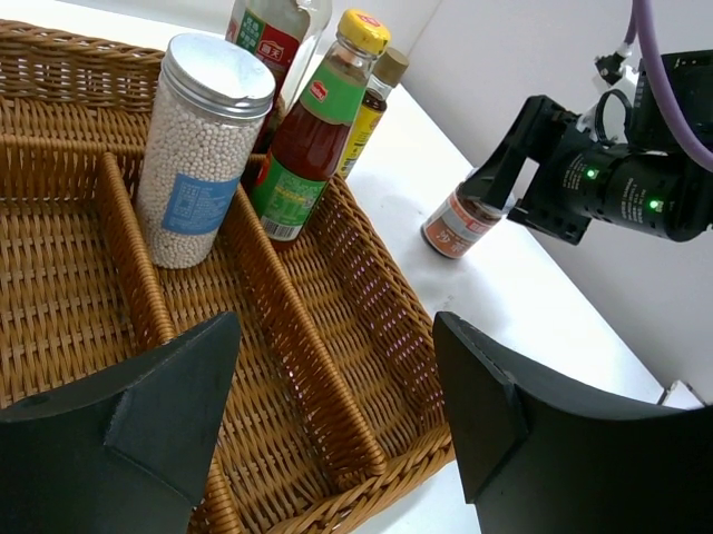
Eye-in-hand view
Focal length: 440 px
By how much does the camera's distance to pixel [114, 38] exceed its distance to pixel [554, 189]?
Roughly 0.100 m
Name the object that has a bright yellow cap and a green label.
a bottle of dark red sauce
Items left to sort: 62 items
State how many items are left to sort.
62 items
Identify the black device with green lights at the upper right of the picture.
a robotic gripper
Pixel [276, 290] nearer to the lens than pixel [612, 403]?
No
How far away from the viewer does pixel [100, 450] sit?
Roughly 0.067 m
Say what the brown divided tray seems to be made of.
woven wicker
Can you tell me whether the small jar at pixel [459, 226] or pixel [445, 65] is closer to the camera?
The small jar at pixel [459, 226]
